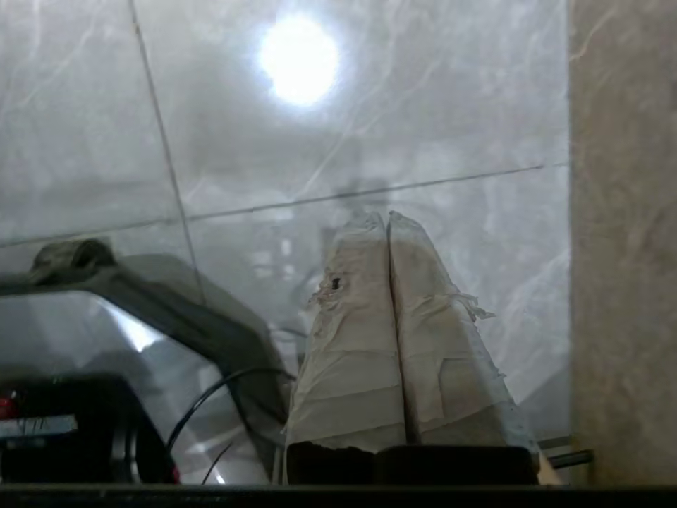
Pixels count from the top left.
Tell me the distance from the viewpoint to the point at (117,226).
Approx. 64.8 cm

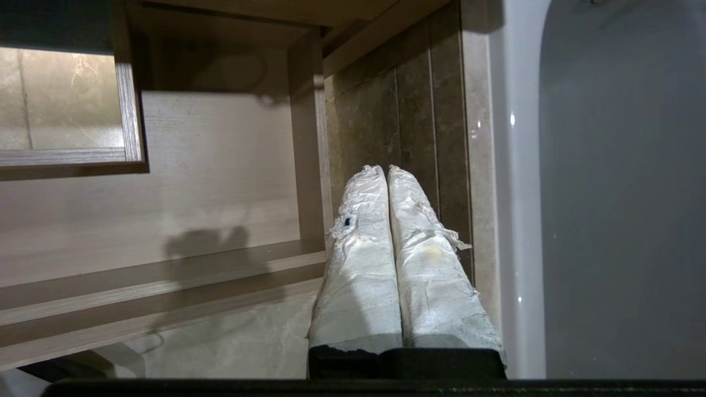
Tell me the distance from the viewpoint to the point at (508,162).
Approx. 48.2 cm

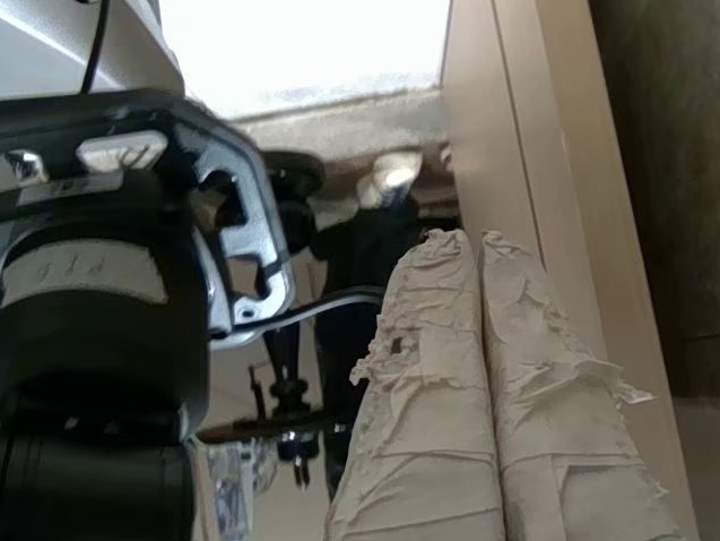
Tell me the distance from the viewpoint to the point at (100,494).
Approx. 21.7 cm

